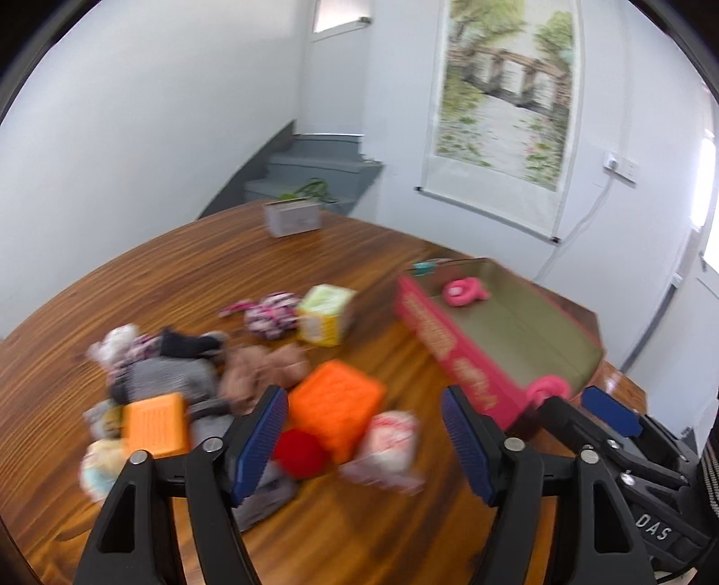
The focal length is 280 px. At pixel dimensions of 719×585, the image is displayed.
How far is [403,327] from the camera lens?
346 mm

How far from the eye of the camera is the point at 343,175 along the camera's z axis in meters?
1.445

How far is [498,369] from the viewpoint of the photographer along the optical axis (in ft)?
0.712

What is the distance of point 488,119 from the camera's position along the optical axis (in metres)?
0.946

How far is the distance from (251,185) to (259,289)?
177.0cm

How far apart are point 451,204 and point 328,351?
1273mm

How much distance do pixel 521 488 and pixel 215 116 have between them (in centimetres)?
209.7

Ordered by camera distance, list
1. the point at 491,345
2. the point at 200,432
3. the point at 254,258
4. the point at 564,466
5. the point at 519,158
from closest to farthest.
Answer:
the point at 564,466, the point at 200,432, the point at 491,345, the point at 254,258, the point at 519,158

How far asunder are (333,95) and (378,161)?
2.243 feet

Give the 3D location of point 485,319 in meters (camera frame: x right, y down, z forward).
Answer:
(0.172, 0.004, 0.366)

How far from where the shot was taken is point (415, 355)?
12.13 inches

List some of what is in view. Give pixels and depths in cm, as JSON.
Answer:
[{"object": "wooden table", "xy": [179, 280], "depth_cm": 40.5}, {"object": "red tin", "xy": [453, 355], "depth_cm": 27.1}]

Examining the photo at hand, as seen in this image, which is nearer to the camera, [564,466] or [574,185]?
[564,466]

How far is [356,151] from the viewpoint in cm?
156.4

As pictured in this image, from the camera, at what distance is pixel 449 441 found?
22.4 cm

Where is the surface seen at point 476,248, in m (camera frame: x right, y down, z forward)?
(0.585, -0.354, 1.322)

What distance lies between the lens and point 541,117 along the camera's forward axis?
30.67 inches

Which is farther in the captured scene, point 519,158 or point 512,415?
point 519,158
